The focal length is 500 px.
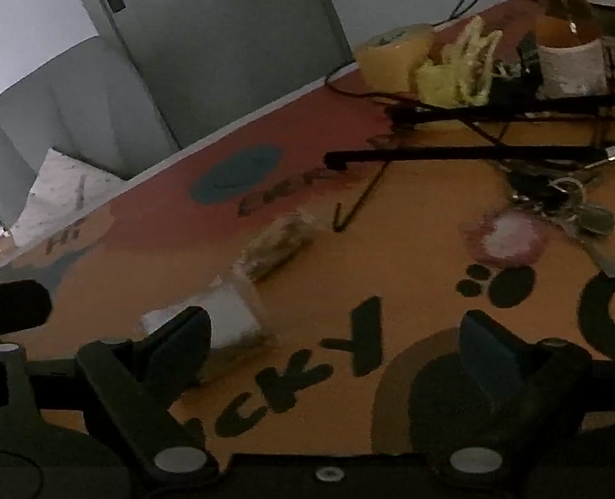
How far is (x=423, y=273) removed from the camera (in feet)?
0.87

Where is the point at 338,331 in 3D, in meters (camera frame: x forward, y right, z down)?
(0.260, 0.016, 0.043)

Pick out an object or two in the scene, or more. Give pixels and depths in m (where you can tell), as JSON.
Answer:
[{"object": "black wire rack", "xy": [507, 153]}, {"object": "tape roll", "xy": [394, 54], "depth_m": 0.415}, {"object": "wrapped snack", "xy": [279, 249], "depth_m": 0.319}, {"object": "yellow clip", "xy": [458, 67], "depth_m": 0.350}, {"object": "silver packet", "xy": [235, 323], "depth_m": 0.264}, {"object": "amber bottle", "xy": [562, 20], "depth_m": 0.286}]

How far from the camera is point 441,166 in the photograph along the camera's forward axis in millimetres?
334

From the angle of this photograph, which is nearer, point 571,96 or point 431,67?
point 571,96

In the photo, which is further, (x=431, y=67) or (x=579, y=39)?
(x=431, y=67)

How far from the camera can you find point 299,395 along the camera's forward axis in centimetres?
23.7

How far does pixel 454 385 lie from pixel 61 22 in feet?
6.38

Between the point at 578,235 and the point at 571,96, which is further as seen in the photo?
the point at 571,96

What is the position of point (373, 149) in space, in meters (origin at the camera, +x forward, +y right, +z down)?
(0.364, 0.049, -0.073)

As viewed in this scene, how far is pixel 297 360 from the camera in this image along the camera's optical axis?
0.26m

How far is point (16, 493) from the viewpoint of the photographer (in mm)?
48

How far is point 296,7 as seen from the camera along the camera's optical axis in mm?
1839

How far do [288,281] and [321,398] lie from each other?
94mm

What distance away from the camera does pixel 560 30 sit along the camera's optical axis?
291mm

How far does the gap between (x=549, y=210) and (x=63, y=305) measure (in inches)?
15.03

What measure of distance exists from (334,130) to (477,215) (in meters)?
0.20

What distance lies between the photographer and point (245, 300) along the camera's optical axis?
279 millimetres
